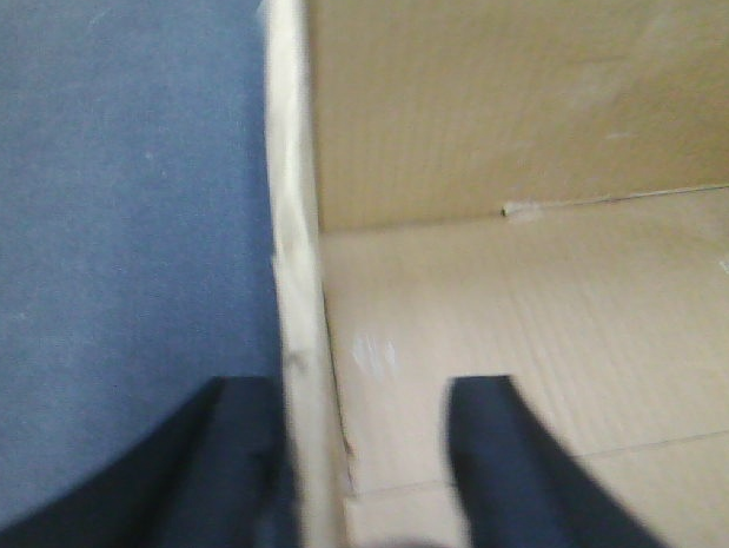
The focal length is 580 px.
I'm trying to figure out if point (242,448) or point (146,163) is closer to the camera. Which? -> point (242,448)
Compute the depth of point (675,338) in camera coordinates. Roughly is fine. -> 31 centimeters
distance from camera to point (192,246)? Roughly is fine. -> 36 centimeters
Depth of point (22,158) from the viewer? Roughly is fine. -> 38 centimeters
